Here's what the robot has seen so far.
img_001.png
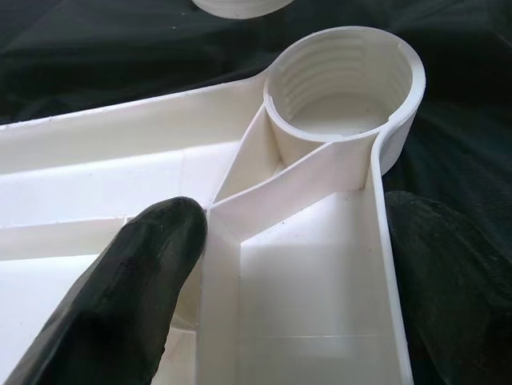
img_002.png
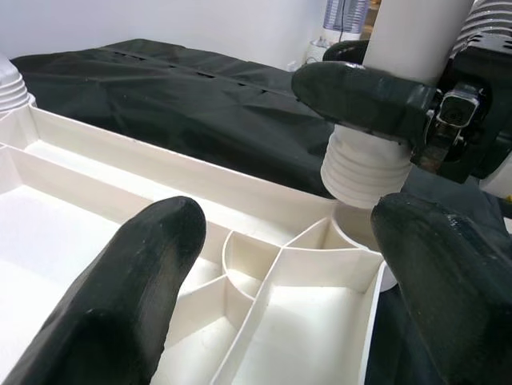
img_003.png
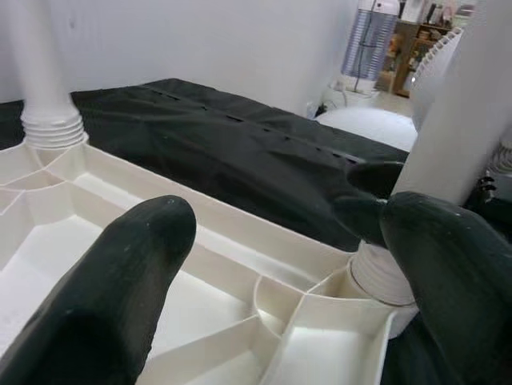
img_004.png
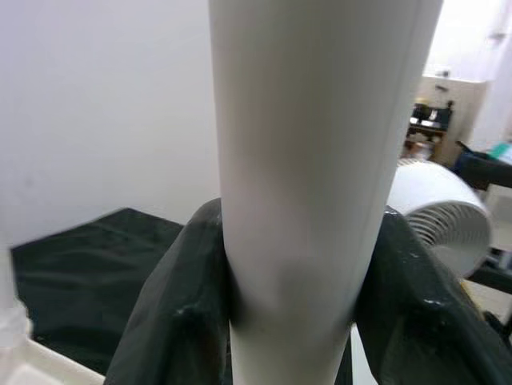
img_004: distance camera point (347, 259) around 5.9 centimeters
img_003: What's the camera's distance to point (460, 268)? around 6.8 centimeters
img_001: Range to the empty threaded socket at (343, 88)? around 12.8 centimeters
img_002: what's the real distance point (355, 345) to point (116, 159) around 20.4 centimeters
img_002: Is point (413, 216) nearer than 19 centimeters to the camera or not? yep
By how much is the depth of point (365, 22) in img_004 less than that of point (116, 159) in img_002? 19.4 centimeters
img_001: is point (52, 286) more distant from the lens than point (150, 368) yep
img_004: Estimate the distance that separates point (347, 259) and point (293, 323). around 1.8 centimeters
